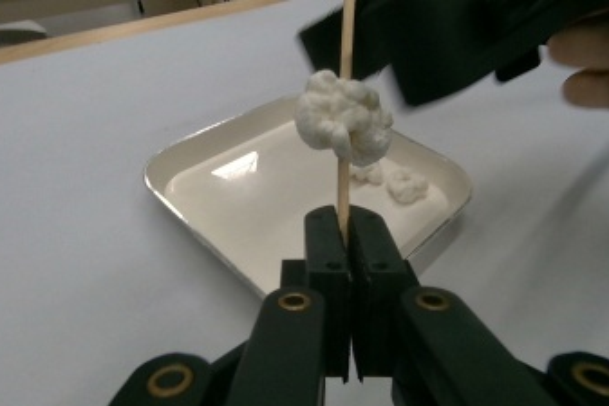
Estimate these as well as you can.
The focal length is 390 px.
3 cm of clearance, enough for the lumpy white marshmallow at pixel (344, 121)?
yes
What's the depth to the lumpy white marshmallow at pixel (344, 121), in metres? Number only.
0.101
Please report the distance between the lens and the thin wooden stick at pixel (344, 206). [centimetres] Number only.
10.7
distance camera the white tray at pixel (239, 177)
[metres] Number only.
0.242
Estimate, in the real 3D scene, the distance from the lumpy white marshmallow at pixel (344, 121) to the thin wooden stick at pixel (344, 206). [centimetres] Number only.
2.3
